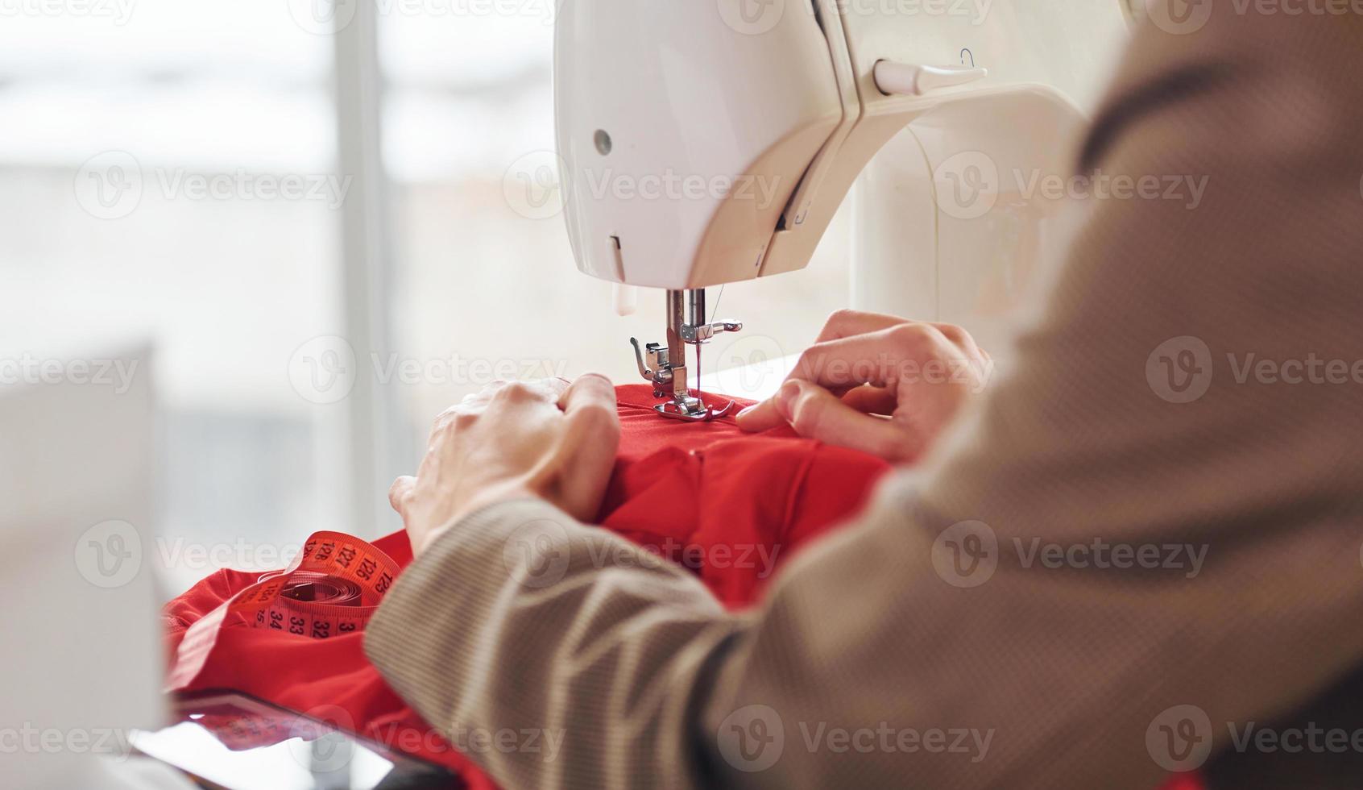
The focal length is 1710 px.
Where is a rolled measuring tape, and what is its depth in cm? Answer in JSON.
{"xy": [297, 600], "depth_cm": 59.3}
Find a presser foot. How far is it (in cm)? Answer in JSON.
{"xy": [691, 409], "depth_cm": 72.2}
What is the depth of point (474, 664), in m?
0.48
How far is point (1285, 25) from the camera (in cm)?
42.2
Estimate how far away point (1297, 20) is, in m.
0.42
